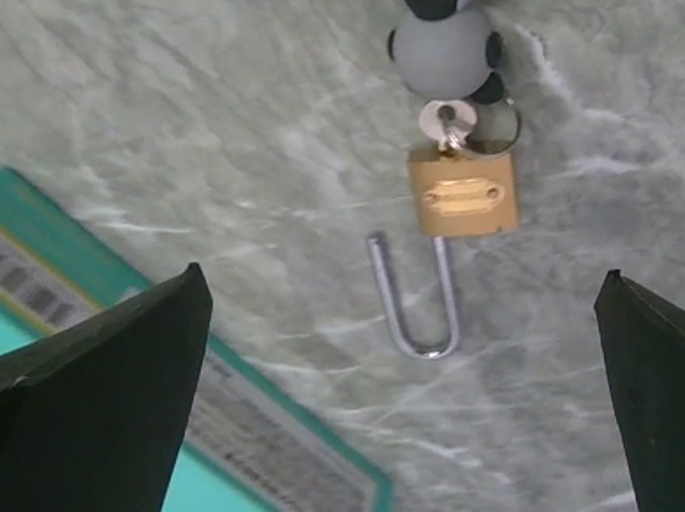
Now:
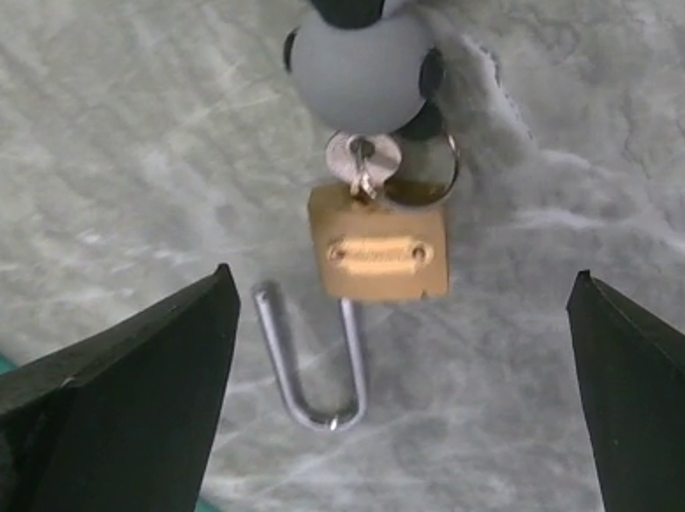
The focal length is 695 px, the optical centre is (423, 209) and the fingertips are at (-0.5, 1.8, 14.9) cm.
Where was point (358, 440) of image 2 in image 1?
[452, 370]
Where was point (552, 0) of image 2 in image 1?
out of view
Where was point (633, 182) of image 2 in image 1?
[658, 130]
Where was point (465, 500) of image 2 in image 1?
[546, 425]
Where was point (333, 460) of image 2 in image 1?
[433, 389]
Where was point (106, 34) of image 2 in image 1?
[260, 45]
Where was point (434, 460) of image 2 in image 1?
[517, 386]
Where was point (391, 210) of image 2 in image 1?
[470, 159]
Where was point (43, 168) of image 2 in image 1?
[212, 149]
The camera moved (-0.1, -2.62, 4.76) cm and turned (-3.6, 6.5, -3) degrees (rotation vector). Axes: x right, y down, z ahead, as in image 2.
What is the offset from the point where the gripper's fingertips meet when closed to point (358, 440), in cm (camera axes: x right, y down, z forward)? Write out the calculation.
Match in image 1: (452, 370)
Lens distortion: small
Corrected for the turn = (452, 370) rotated by (3.6, -6.5, 3) degrees = (366, 324)
Shift in y = 324 - 440 = -116 px
Pixels from centre = 324 - 209 = 115 px
Depth = (focal length * move down - pixels from centre * move ahead) / shift = (695 * (-2.62) - 115 * 4.76) / (-116) = (-1820.9 - 547.4) / (-116) = -2368.3 / (-116) = 20.4 cm
Right of the camera = (x - centre x) * depth / focal length = (358 - 423) * 20.4 / 695 = -1.9 cm
Down from the camera = (y - centre y) * depth / focal length = (440 - 209) * 20.4 / 695 = 6.8 cm
Offset = (right, down, depth) - fingertips = (-1.9, 6.8, 20.4) - (-0.5, 1.8, 14.9) = (-1.4, 5.0, 5.5) cm
Is that point where the fingertips would close? no
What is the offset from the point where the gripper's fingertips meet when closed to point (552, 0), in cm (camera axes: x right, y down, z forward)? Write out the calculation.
Match in image 1: out of view, so can't triangulate
Estimated depth ~ 13.7 cm
Right of the camera = (x - centre x) * depth / focal length = (552 - 423) * 13.7 / 695 = 2.5 cm
Down from the camera = (y - centre y) * depth / focal length = (0 - 209) * 13.7 / 695 = -4.1 cm
Offset = (right, down, depth) - fingertips = (2.5, -4.1, 13.7) - (-0.5, 1.8, 14.9) = (3.0, -5.9, -1.2) cm
Is that point where the fingertips would close? no
